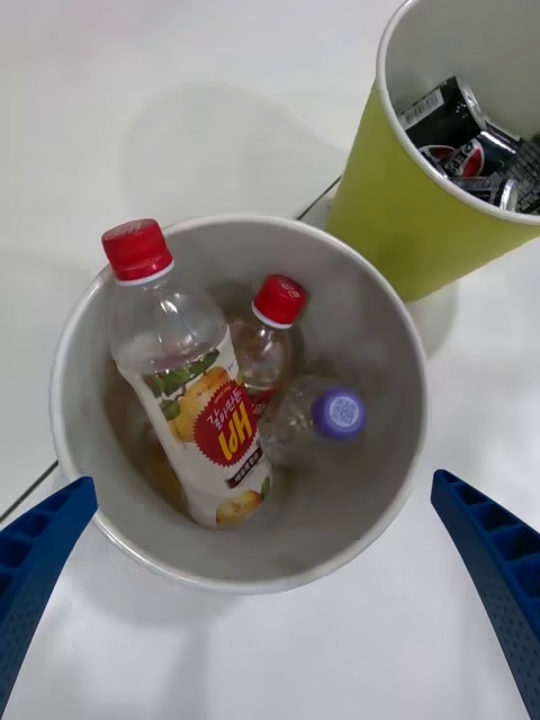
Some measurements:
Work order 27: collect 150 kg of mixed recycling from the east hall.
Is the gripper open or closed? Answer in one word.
Open
I want the one farther from the camera, the plastic bottle at [191, 383] or the green bin at [416, 215].
The green bin is more distant.
Has the purple-capped bottle at [315, 417] got more than 10 cm of space between it and the camera? Return a boolean.
true
Can you tell me which is farther away, the spot at [270, 332] or the spot at [78, 366]?
I think the spot at [270, 332].
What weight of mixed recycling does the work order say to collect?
150 kg
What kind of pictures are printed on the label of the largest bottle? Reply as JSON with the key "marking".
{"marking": "yellow fruit and green leaves"}
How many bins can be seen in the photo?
There are two bins.
